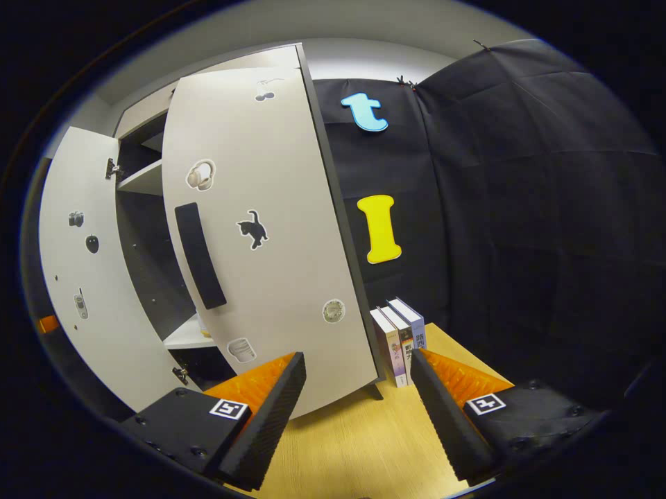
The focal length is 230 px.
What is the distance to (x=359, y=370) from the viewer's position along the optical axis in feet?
1.31

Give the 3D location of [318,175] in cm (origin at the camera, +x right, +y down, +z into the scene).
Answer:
(-2.5, -13.7, 34.5)

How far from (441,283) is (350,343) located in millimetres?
782

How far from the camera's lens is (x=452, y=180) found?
861 mm

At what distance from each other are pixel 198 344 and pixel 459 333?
1.18 meters

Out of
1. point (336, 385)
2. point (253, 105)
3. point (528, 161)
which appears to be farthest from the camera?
point (528, 161)

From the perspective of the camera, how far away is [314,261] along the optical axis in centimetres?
35.1

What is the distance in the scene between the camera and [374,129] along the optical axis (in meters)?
0.81

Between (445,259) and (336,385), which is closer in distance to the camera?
(336,385)

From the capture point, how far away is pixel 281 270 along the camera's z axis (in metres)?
0.32

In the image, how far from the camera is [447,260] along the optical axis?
999mm

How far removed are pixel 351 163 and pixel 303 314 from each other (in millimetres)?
683

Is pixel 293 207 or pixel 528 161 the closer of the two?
pixel 293 207

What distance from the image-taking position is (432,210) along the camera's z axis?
0.94 meters

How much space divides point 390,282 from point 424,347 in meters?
0.42

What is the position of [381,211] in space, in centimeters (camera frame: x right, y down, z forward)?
(18.8, -17.0, 84.3)

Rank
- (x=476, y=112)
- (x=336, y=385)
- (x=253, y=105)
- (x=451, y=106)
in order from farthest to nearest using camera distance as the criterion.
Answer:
(x=451, y=106) → (x=476, y=112) → (x=336, y=385) → (x=253, y=105)

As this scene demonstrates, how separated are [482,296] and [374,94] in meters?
1.23

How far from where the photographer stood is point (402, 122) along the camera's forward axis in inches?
34.17

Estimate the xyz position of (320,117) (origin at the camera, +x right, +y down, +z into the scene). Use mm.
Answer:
(-29, -270, 333)

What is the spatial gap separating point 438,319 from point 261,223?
1053mm

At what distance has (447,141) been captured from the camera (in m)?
0.82

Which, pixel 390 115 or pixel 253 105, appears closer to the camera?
pixel 253 105
